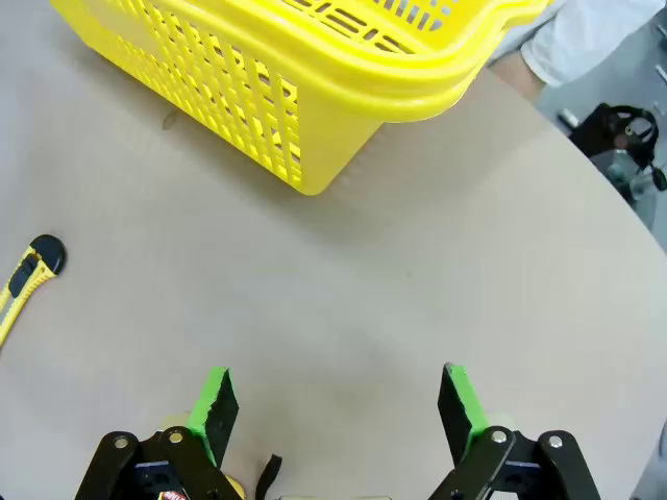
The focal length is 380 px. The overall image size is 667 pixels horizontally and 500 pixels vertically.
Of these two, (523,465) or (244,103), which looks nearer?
(523,465)

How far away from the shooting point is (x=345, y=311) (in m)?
0.254

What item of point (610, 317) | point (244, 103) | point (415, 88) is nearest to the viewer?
point (415, 88)

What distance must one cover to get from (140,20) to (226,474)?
272 mm

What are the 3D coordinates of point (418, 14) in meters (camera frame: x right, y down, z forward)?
(0.074, -0.213, 0.277)

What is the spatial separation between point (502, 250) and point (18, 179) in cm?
40.8

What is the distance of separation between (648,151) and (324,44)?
65.58 inches

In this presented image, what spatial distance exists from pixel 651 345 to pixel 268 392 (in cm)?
38.4

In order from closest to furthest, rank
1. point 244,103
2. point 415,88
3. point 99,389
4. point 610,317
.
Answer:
point 415,88 < point 244,103 < point 99,389 < point 610,317

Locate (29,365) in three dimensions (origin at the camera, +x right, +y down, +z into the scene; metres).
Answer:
(-0.230, 0.081, 0.212)

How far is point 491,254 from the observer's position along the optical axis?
278 millimetres

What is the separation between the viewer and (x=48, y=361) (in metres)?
0.216

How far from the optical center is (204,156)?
0.856 ft

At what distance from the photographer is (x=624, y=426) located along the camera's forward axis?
27.0cm

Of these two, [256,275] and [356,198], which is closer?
[256,275]

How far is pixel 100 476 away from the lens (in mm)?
75

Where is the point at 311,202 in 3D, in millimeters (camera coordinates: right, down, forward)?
(-16, -39, 265)

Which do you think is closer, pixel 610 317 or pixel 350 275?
pixel 350 275

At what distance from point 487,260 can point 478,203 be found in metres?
0.046

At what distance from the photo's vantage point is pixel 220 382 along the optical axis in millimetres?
131

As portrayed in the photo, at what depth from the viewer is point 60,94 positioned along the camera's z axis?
254 millimetres

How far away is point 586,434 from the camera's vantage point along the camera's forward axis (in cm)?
26.2

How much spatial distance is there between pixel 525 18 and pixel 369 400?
0.767ft
